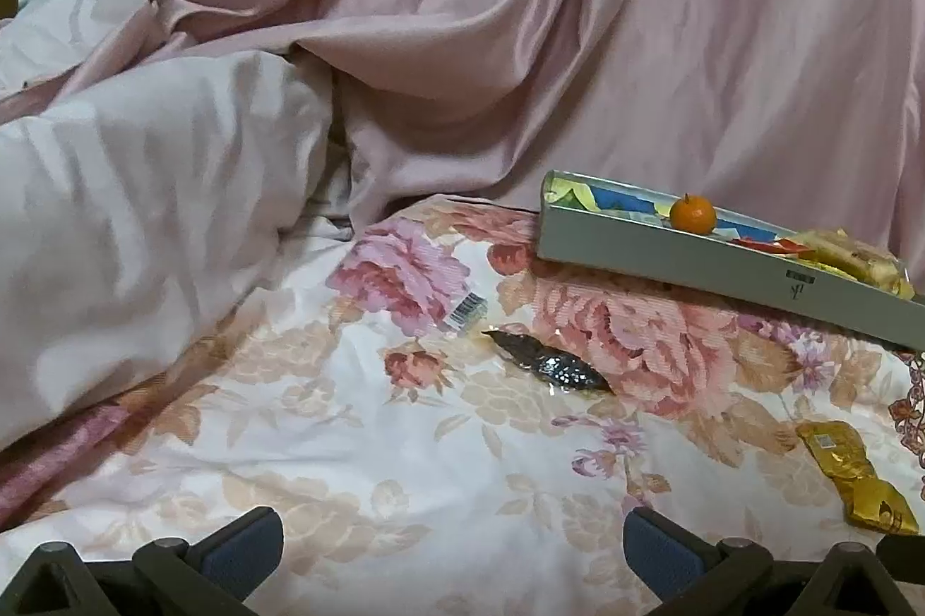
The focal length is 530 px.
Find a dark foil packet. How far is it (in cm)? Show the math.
Pixel: (549, 364)
Opposite edges: (488, 336), (611, 391)
Apparent size = √((611 − 488)² + (391 − 336)²) = 135 px
Real size ≈ 8.7 cm
Depth = focal length × real size / apparent size = 530 × 8.7 / 135 = 34.2 cm
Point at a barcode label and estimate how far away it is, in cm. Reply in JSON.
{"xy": [467, 310], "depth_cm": 35.7}
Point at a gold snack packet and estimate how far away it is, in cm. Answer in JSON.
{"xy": [856, 473], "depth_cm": 25.9}
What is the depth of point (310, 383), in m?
0.31
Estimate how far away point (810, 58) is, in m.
0.43
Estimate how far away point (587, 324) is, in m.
0.35
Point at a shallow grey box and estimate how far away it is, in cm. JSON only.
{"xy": [729, 265], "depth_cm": 30.0}
